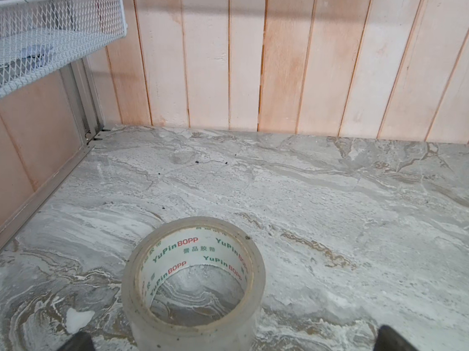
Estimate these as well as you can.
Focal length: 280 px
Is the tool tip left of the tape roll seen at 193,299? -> No
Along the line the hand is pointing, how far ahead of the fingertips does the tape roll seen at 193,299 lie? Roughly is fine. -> 0.10 metres forward.
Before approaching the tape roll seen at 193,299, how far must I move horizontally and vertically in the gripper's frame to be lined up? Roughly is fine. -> 0.03 metres left, 0.09 metres down.
